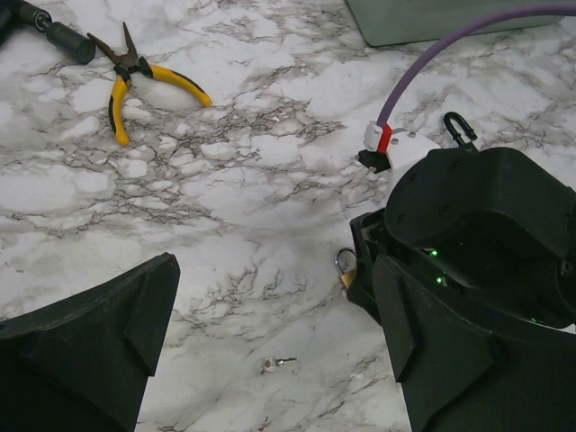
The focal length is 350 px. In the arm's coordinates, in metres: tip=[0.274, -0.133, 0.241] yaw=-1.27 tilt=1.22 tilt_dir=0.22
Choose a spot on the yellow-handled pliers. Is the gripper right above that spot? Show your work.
Yellow-handled pliers: at (127, 63)
Where the gripper would land: (234, 311)
Offset right in the picture ≈ -0.137 m
Offset up in the picture ≈ 0.270 m
Picture right, in the arm's axes = (cos(yaw), sin(yaw)) = (cos(-1.27), sin(-1.27)) = (0.296, -0.955)
Picture up, in the arm's axes = (-sin(yaw), cos(yaw)) = (0.955, 0.296)
Move = offset right × picture right + offset up × picture up = -0.137 × (0.296, -0.955) + 0.270 × (0.955, 0.296) = (0.217, 0.211) m
New position = tip + move = (0.274, -0.133) + (0.217, 0.211) = (0.491, 0.078) m
Length of the move = √(0.217² + 0.211²) = 0.303 m
Lined up (within 0.02 m)? 0.303 ≥ 0.02, so no
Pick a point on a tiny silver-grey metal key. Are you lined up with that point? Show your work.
Tiny silver-grey metal key: at (271, 362)
Where the gripper would land: (234, 311)
Offset right in the picture ≈ 0.039 m
Offset up in the picture ≈ -0.049 m
Picture right, in the arm's axes = (cos(yaw), sin(yaw)) = (cos(-1.27), sin(-1.27)) = (0.296, -0.955)
Picture up, in the arm's axes = (-sin(yaw), cos(yaw)) = (0.955, 0.296)
Move = offset right × picture right + offset up × picture up = 0.039 × (0.296, -0.955) + (-0.049) × (0.955, 0.296) = (-0.035, -0.052) m
New position = tip + move = (0.274, -0.133) + (-0.035, -0.052) = (0.239, -0.185) m
Length of the move = √((-0.035)² + (-0.052)²) = 0.063 m
Lined up (within 0.02 m)? 0.063 ≥ 0.02, so no
